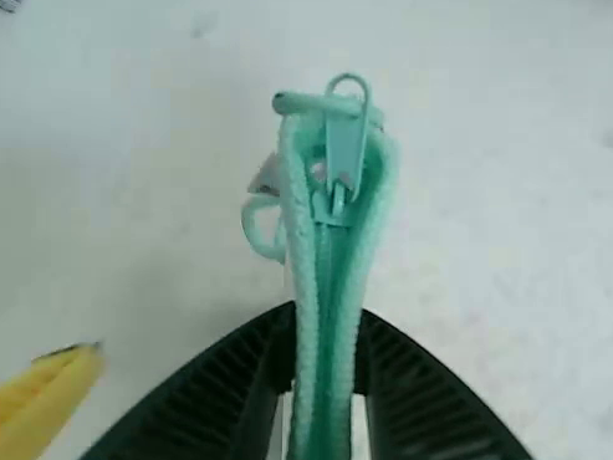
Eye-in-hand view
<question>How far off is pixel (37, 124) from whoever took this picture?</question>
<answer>368 millimetres</answer>
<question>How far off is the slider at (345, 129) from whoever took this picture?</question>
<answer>134 millimetres</answer>
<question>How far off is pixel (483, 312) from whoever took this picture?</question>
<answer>328 millimetres</answer>
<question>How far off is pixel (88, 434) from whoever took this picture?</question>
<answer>313 millimetres</answer>
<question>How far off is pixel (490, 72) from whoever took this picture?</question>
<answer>372 millimetres</answer>
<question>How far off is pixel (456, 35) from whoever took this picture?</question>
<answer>380 millimetres</answer>
